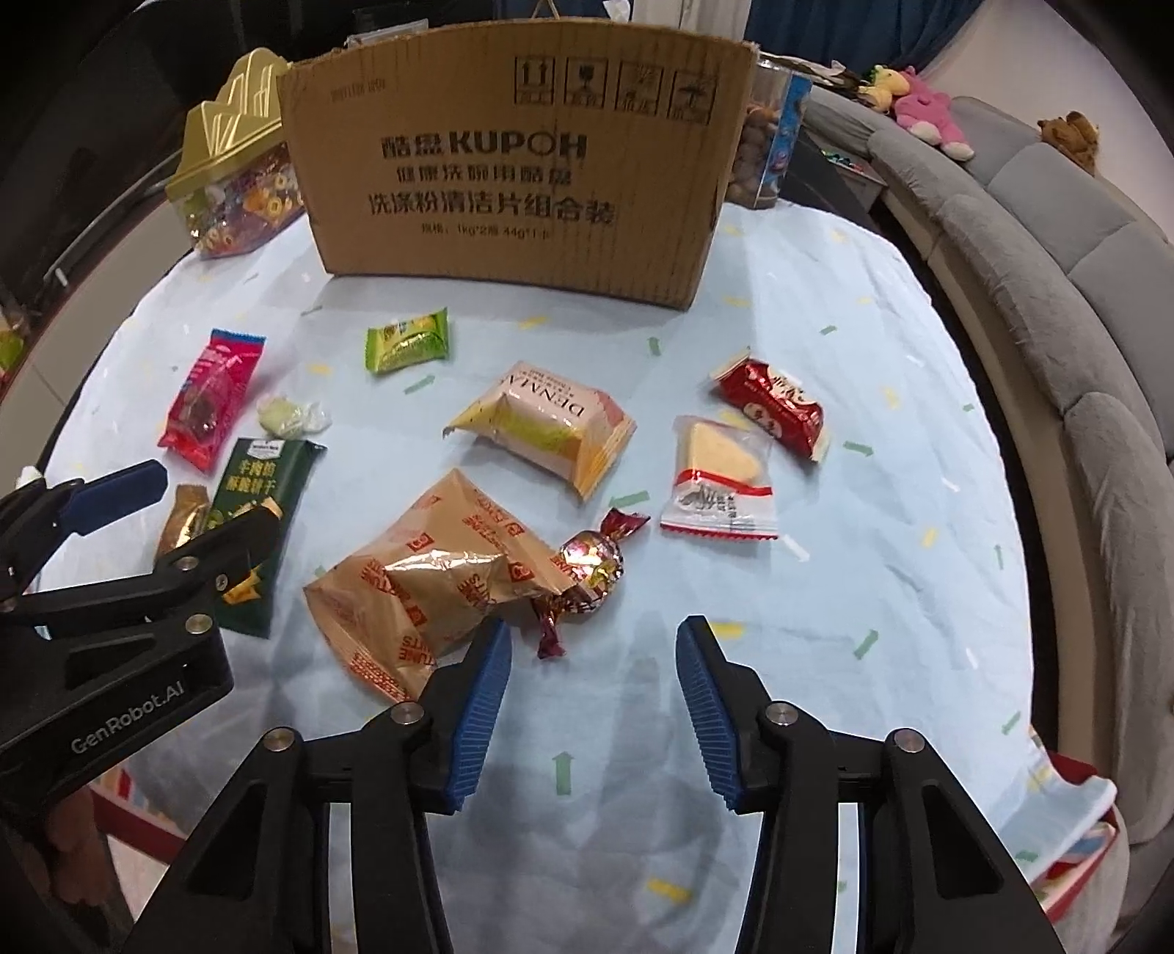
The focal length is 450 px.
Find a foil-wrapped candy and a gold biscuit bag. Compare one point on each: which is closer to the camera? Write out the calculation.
Foil-wrapped candy: pixel (588, 558), depth: about 14.3 cm
Gold biscuit bag: pixel (409, 594), depth: about 11.2 cm
Compare the depths: 11.2 < 14.3
Answer: gold biscuit bag
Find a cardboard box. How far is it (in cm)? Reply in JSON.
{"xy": [564, 153], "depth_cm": 15.3}
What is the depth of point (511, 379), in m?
0.16
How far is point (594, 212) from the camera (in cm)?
18.0
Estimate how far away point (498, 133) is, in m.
0.14
